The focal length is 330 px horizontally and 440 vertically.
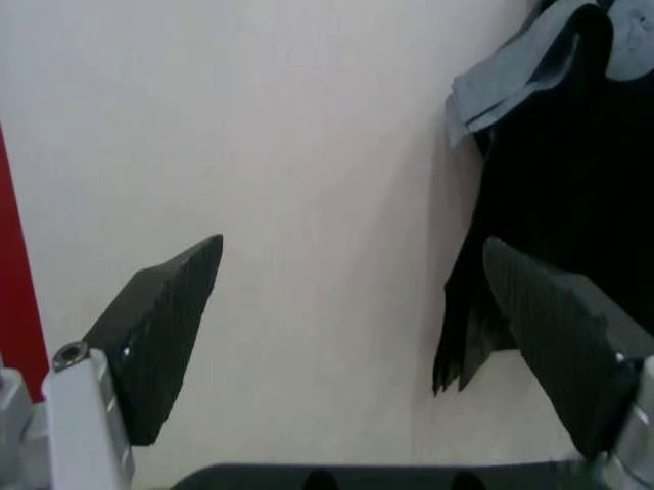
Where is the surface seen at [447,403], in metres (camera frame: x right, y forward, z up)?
(0.179, 0.487, -0.172)

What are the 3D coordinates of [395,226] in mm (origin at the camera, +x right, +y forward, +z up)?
(86, 405, 21)

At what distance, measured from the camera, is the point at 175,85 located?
342 mm

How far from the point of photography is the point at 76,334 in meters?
0.40

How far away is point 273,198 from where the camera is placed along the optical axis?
0.38 meters

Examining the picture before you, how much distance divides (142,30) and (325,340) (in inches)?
13.12

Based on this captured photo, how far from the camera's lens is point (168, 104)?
1.135ft

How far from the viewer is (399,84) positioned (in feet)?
1.19

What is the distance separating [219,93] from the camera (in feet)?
1.14

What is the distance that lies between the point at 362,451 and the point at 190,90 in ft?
1.40

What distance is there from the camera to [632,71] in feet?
0.96

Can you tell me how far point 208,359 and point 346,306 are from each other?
0.19m

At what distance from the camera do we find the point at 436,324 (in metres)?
0.45

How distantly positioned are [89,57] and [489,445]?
25.69 inches

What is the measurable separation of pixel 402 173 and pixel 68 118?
1.195ft

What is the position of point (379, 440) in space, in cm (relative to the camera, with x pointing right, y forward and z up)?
(7.9, 48.5, -21.2)

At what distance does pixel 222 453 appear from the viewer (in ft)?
1.52

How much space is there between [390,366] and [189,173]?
0.32m

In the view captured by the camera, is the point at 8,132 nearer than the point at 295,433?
Yes

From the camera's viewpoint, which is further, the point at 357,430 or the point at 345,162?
the point at 357,430

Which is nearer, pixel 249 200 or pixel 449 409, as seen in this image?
pixel 249 200
